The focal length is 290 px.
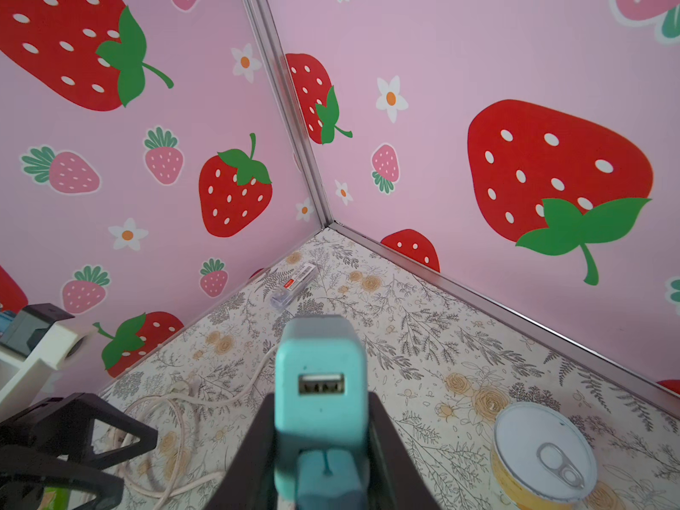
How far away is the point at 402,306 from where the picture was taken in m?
0.504

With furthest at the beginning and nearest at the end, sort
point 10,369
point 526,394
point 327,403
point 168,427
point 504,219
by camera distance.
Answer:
point 168,427
point 504,219
point 526,394
point 10,369
point 327,403

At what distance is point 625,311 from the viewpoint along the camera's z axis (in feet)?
1.125

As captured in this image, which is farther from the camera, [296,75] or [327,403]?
[296,75]

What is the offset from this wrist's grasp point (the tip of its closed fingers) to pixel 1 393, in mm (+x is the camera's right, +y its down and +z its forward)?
(-236, 45, 96)

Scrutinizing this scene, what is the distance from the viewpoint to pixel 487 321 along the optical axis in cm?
44.6

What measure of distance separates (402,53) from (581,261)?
1.071 ft

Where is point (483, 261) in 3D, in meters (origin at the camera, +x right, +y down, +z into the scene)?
(0.221, 0.008, 0.463)

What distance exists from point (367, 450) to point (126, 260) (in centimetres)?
63.9

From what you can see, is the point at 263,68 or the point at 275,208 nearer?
the point at 263,68

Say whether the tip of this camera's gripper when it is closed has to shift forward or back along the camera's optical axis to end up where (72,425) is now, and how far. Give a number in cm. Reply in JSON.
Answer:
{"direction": "forward", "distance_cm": 15.0}

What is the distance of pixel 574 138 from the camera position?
0.294 metres

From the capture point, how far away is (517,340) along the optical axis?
0.415 meters

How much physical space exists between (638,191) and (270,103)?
1.961 feet

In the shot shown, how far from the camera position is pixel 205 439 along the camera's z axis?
41.7 centimetres

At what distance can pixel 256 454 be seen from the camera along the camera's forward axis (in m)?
0.065

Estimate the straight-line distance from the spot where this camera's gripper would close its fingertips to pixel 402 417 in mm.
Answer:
329

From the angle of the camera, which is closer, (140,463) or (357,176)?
(140,463)

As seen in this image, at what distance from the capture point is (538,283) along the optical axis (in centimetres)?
40.9

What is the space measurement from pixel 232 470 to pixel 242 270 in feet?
2.253

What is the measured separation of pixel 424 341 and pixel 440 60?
35.6 cm

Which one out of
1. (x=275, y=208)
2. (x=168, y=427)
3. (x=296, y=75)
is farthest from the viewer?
(x=275, y=208)

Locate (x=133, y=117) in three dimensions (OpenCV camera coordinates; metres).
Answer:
(-0.364, -0.226, 0.474)

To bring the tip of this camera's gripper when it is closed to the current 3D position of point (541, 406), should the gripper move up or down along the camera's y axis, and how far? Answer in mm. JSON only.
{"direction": "down", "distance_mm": 91}

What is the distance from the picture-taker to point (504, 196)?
0.381m

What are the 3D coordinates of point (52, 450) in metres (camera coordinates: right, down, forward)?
(-0.250, 0.158, 0.235)

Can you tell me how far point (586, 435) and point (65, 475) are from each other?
18.41 inches
